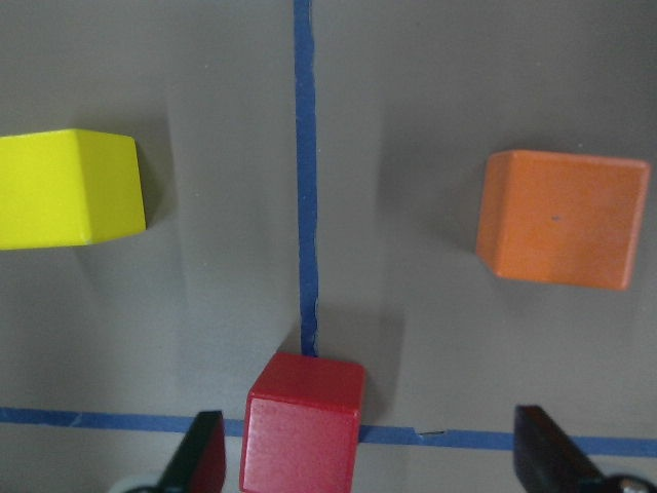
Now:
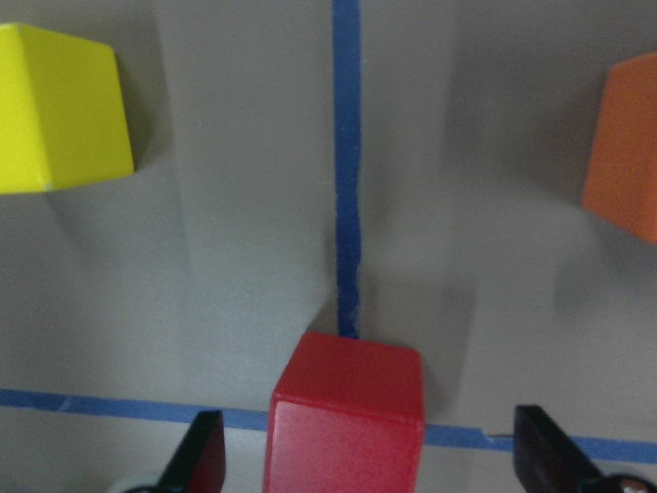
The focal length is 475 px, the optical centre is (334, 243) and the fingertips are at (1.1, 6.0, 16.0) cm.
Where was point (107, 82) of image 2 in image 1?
[130, 164]
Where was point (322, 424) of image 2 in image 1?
[286, 414]
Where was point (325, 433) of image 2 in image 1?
[288, 422]
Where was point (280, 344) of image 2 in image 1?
[256, 363]
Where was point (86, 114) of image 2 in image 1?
[115, 189]
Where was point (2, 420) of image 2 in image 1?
[19, 437]
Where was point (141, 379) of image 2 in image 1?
[142, 396]
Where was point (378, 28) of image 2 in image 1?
[328, 128]
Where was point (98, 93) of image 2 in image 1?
[123, 173]
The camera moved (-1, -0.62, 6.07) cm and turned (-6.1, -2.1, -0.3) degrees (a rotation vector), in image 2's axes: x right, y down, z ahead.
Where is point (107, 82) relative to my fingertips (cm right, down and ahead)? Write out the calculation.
Match in image 1: (130, 164)
Lens distortion: small
Without the rotation = (130, 164) rotated by (6.1, 2.1, 0.3) degrees = (146, 111)
Parallax in x = 146 - 107 = 39 px
Pixels from centre = 146 - 334 = -188 px
Depth = (focal length * move right - pixels from centre * move ahead) / parallax = (475 * (-1) - (-188) * 6.07) / 39 = (-475 - (-1141.16)) / 39 = 666.16 / 39 = 17.1 cm
Right of the camera = (x - centre x) * depth / focal length = (107 - 334) * 17.1 / 475 = -8.2 cm
Down from the camera = (y - centre y) * depth / focal length = (82 - 243) * 17.1 / 475 = -5.8 cm
From the fingertips = (right, down, depth) - fingertips = (-8.2, -5.8, 17.1) - (1.1, 6.0, 16.0) = (-9.3, -11.8, 1.1) cm
If I closed now, would that point be between the fingertips? no
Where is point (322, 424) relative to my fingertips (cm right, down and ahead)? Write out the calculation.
Match in image 1: (286, 414)
Lens distortion: small
Without the rotation = (286, 414) rotated by (6.1, 2.1, 0.3) degrees = (304, 358)
Parallax in y = 358 - 424 = -66 px
Pixels from centre = 358 - 243 = 115 px
Depth = (focal length * move down - pixels from centre * move ahead) / parallax = (475 * (-0.62) - 115 * 6.07) / (-66) = (-294.5 - 698.05) / (-66) = -992.55 / (-66) = 15.0 cm
Right of the camera = (x - centre x) * depth / focal length = (322 - 334) * 15.0 / 475 = -0.4 cm
Down from the camera = (y - centre y) * depth / focal length = (424 - 243) * 15.0 / 475 = 5.7 cm
From the fingertips = (right, down, depth) - fingertips = (-0.4, 5.7, 15.0) - (1.1, 6.0, 16.0) = (-1.5, -0.3, -1.0) cm
If I closed now, would that point be between the fingertips? yes
